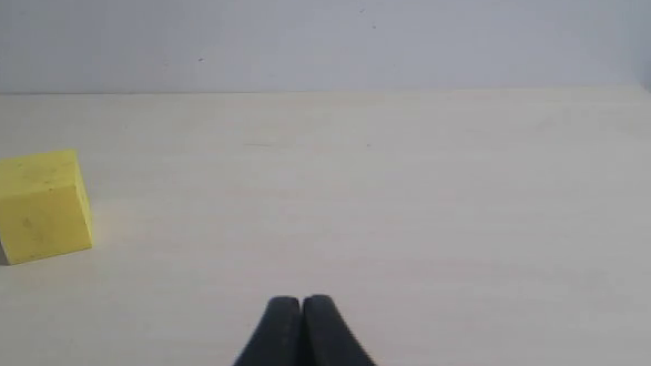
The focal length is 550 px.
fingertip-to-yellow cube at 38,203 lateral offset (centimeters): left by 18.4
TCP approach offset of the yellow cube at 38,203 (centimeters): 27.0
